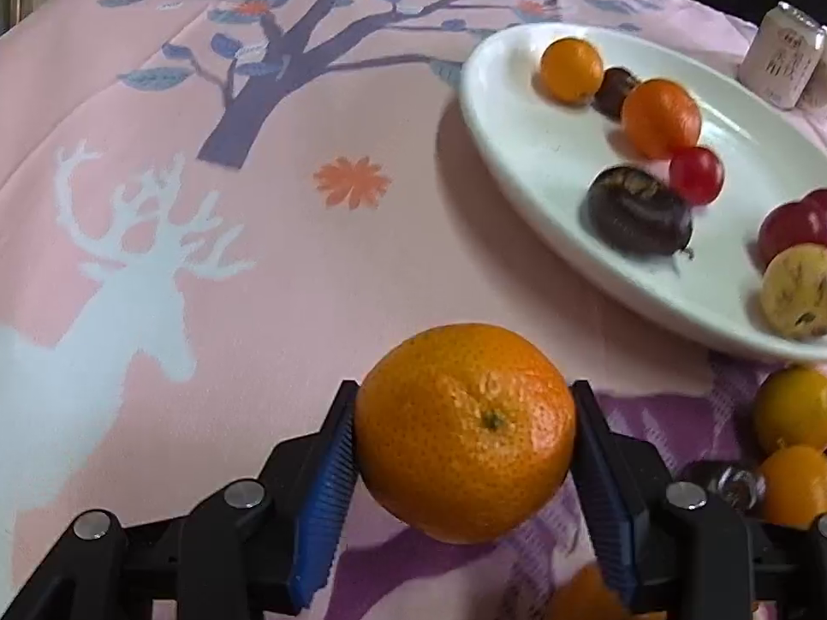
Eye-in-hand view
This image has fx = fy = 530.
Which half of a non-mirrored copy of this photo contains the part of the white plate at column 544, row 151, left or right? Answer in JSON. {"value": "right"}
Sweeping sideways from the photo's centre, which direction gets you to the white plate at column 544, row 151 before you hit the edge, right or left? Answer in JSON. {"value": "right"}
